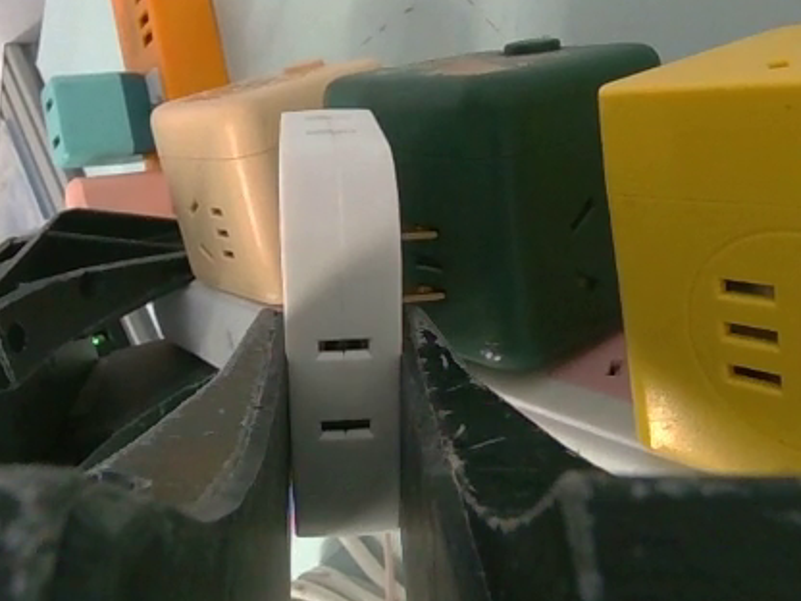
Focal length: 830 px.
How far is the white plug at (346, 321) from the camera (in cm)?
12.2
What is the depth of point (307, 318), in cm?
12.1
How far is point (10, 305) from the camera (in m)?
0.219
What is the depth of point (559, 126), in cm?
15.8
